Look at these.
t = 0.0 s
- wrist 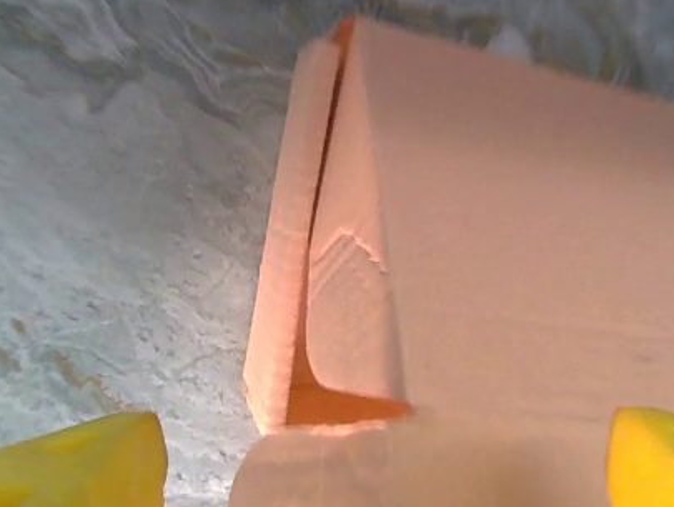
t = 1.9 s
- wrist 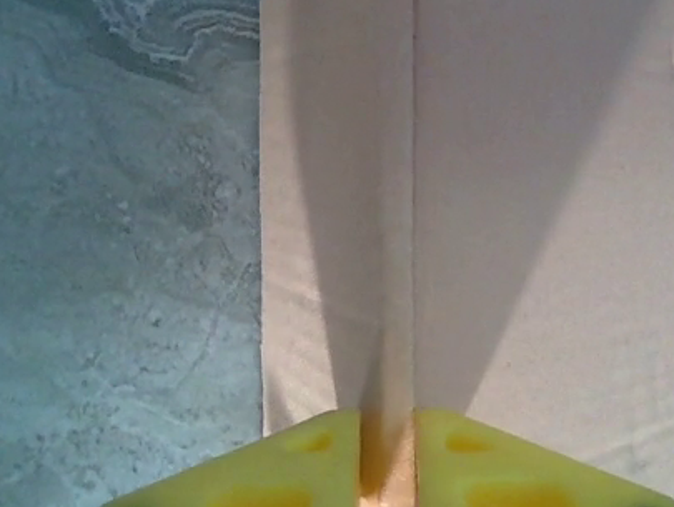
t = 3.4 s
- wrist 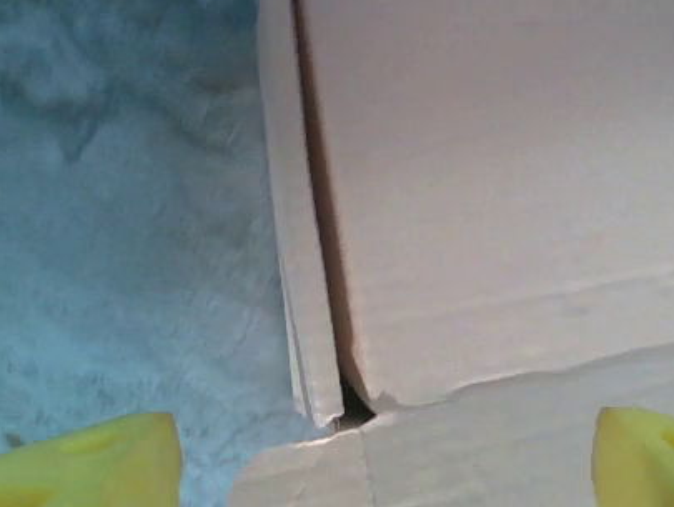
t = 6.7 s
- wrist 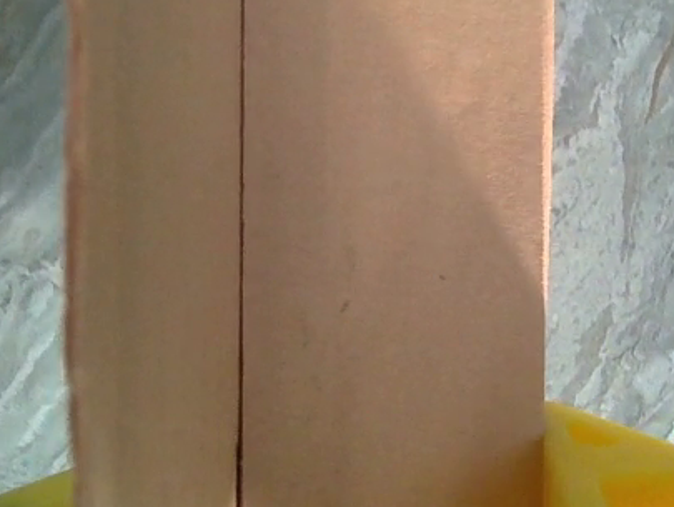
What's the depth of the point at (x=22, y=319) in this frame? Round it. 18 centimetres
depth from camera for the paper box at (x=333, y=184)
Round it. 7 centimetres
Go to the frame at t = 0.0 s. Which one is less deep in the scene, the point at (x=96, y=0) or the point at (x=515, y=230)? the point at (x=515, y=230)
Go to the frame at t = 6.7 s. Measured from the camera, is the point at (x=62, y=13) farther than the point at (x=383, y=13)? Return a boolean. true
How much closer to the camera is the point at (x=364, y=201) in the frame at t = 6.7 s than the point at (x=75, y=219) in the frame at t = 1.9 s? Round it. 4 centimetres
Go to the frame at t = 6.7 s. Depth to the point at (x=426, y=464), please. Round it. 7 centimetres
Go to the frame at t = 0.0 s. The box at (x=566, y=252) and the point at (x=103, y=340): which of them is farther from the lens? the point at (x=103, y=340)
